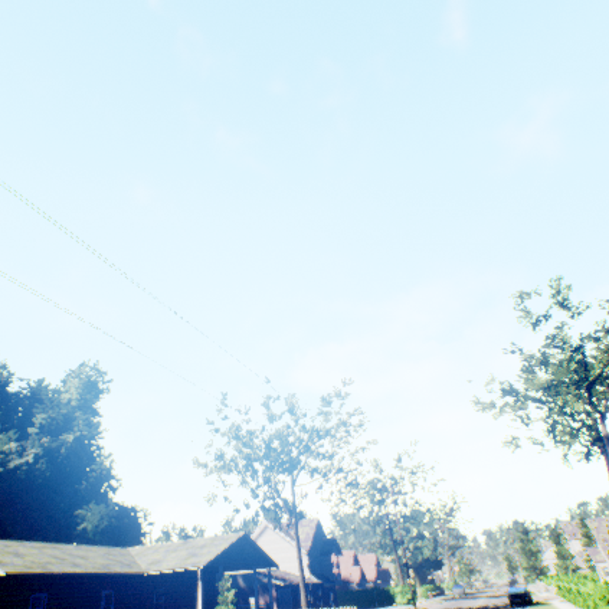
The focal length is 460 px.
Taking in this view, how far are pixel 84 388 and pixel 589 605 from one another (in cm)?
4563

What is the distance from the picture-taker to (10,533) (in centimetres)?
3966

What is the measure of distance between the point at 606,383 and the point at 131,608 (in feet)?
128

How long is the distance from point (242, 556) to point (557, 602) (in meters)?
29.5

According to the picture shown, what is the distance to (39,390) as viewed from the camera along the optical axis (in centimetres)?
4799

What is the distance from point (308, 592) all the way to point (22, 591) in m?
40.0

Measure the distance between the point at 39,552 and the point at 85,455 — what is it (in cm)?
2087

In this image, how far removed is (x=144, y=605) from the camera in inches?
1063

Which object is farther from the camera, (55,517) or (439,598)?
(439,598)

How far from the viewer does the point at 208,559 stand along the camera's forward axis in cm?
2635

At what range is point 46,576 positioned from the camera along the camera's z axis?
21387mm

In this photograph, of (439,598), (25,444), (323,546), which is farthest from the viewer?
(439,598)

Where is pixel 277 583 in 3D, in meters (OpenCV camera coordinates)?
(-3.03, 29.28, 44.75)

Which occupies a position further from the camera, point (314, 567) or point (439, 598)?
point (439, 598)

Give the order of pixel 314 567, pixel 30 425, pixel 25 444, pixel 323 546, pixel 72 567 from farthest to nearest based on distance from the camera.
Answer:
pixel 323 546 → pixel 314 567 → pixel 30 425 → pixel 25 444 → pixel 72 567

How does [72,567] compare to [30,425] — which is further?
[30,425]

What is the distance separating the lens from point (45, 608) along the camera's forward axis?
20692 mm

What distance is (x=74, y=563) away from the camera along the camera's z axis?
76.7 ft

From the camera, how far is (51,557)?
23269mm

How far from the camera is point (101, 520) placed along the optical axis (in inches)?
2390

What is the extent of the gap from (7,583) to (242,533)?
15329 mm

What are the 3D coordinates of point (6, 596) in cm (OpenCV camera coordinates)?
(-1424, 1404, 1912)

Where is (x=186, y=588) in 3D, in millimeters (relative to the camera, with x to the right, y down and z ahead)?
(-8880, 21315, 31359)
